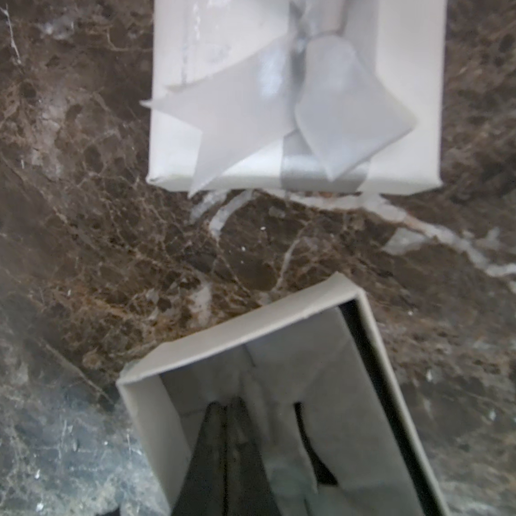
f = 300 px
Give me the side offset to the grey bow, measured from the fingertips. Give it in m. right: 0.018 m
To center the gripper's aim on the box at (x=219, y=21), which vertical direction in the camera picture? up
What side-to-side motion aligns the claw with the box at (x=219, y=21)? Give it in m. left: 0.002 m
